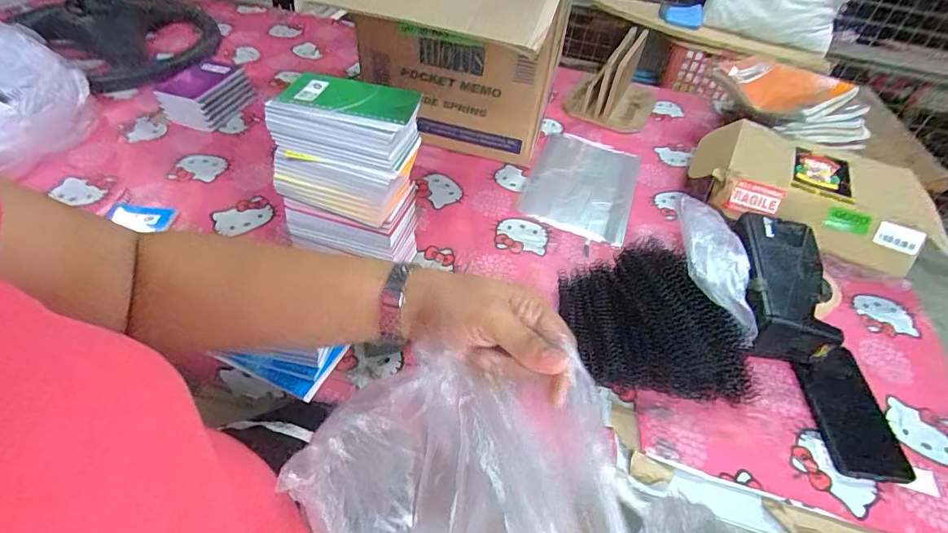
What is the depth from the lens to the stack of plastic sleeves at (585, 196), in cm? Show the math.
Opposite edges: (530, 170), (632, 204)
True span across the view: about 18.4 cm
Apparent span = sqrt((632 - 530)^2 + (204 - 170)^2) = 108 px
Focal length: about 460 px
Depth = focal length * true span / apparent span = 460 * 18.4 / 108 = 78.4 cm
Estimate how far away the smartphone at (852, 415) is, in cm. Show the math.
Opposite edges: (835, 348), (904, 484)
True span across the view: about 17.4 cm
Apparent span = sqrt((904 - 835)^2 + (484 - 348)^2) = 153 px
Depth = focal length * true span / apparent span = 460 * 17.4 / 153 = 52.3 cm
